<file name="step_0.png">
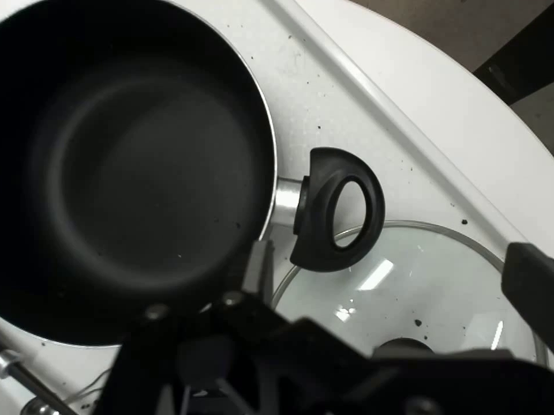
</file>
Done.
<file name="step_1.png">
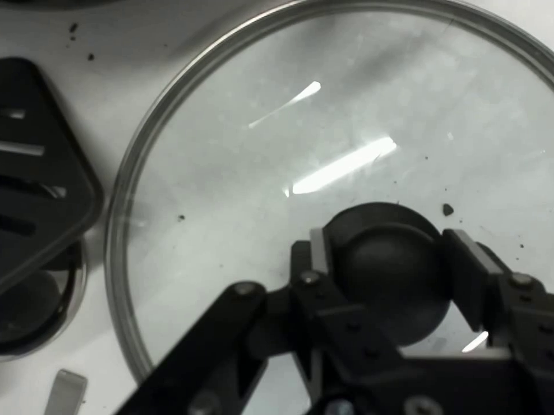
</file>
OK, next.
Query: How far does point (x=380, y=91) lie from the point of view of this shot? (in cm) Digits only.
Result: 20.5
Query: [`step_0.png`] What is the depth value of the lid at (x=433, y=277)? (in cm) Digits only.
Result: 37.0
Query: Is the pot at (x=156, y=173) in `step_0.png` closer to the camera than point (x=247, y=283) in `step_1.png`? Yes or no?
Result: no
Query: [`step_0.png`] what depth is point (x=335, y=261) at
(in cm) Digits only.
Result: 27.5
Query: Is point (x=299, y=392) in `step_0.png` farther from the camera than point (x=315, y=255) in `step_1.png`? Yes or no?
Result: no
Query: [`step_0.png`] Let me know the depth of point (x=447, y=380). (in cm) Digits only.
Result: 8.7
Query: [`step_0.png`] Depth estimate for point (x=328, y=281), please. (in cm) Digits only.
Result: 38.3
